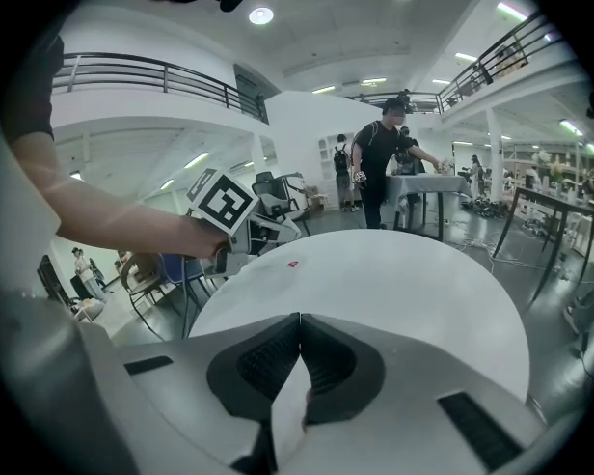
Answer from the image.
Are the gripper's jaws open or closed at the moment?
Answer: Closed, or nearly so
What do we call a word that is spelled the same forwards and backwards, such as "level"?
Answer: It is called a palindrome.
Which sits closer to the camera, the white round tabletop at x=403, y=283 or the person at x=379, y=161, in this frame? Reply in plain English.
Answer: Of the two, the white round tabletop at x=403, y=283 and the person at x=379, y=161, the one nearest the camera is the white round tabletop.
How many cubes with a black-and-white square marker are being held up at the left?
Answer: Just one
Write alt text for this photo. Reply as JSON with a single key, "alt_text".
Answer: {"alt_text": "Fisheye view over a gripper facing a round white table in a large indoor hall, with an arm reaching in from the left and people working in the background."}
